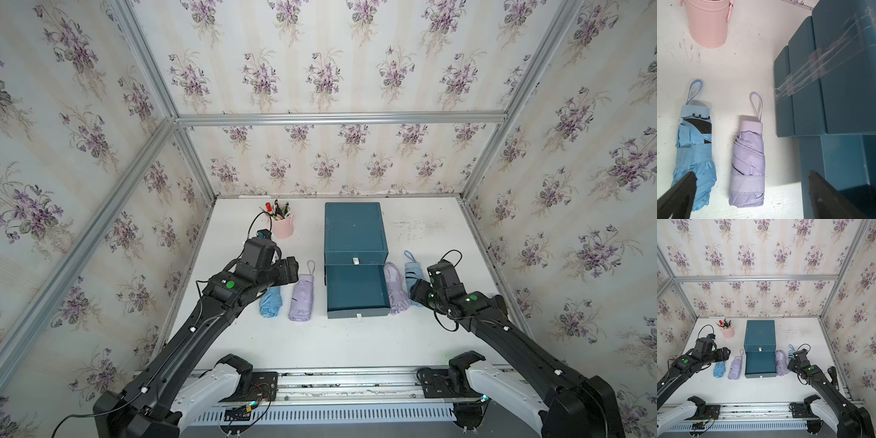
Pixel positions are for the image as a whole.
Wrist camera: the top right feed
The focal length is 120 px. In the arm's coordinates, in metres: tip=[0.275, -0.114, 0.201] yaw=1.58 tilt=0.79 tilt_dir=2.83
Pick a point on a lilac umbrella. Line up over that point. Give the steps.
Lilac umbrella: pixel (747, 166)
Going straight down, the gripper lands at: (727, 155)
Offset right in the picture ≈ 0.036 m
Offset up in the picture ≈ -0.017 m
Picture right, in the arm's axes = (cos(yaw), sin(yaw)) = (cos(1.58), sin(1.58)) = (-0.009, 1.000)
Picture up, in the arm's axes = (-sin(yaw), cos(yaw)) = (-1.000, -0.009)
Move = offset right · picture right + offset up · picture up = 0.036 · (-0.009, 1.000) + (-0.017) · (-1.000, -0.009) = (0.017, 0.036) m
Target = tip + move = (0.275, -0.114) + (0.017, 0.036) = (0.292, -0.078) m
Distance to move = √(0.017² + 0.036²) = 0.040 m
Lined up already (within 0.02 m)? 0.040 ≥ 0.02, so no
